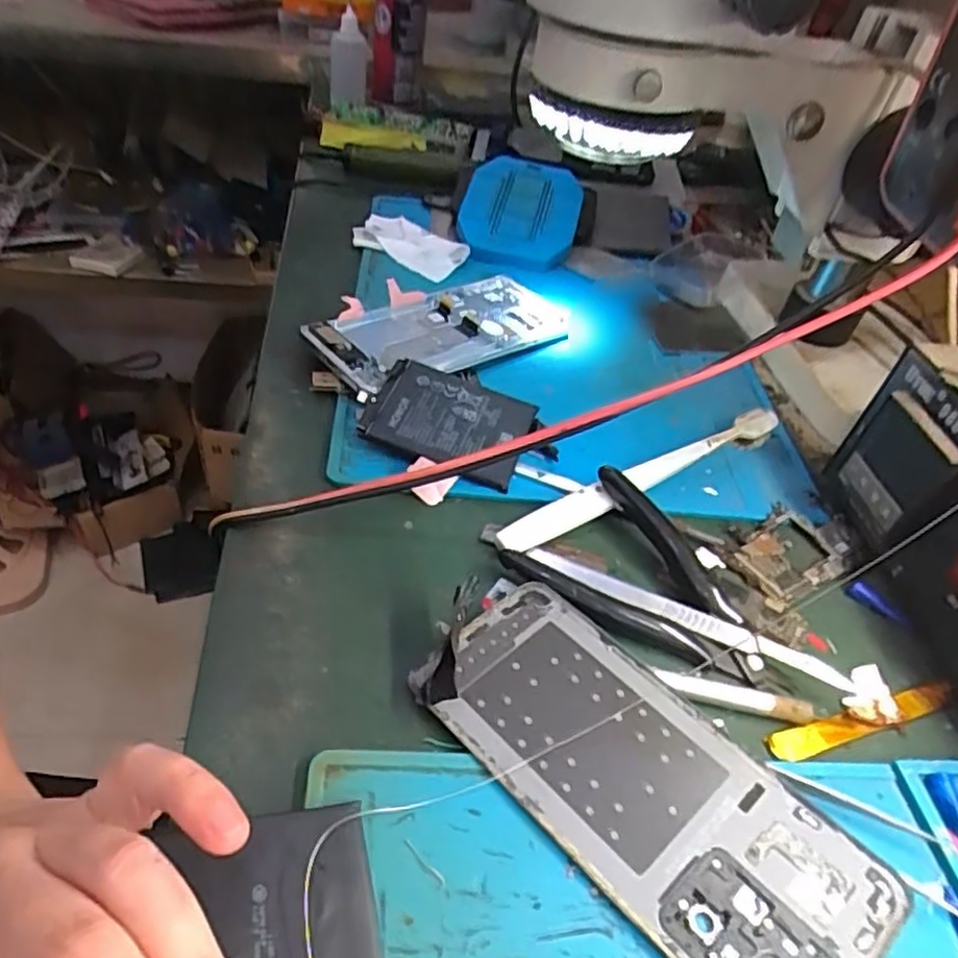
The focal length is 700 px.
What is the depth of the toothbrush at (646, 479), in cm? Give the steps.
Edge pixels: (499, 547), (775, 414)
Physical size across the view ≈ 14.8 cm
Size in pixels = √((775 − 499)² + (547 − 414)²) = 306 px
Depth = focal length × physical size ÷ size in pixels = 700 × 14.8 ÷ 306 = 33.9 cm
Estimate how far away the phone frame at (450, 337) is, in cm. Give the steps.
Edge pixels: (326, 364), (555, 304)
Physical size across the view ≈ 14.3 cm
Size in pixels = √((555 − 326)² + (364 − 304)²) = 237 px
Depth = focal length × physical size ÷ size in pixels = 700 × 14.3 ÷ 237 = 42.2 cm
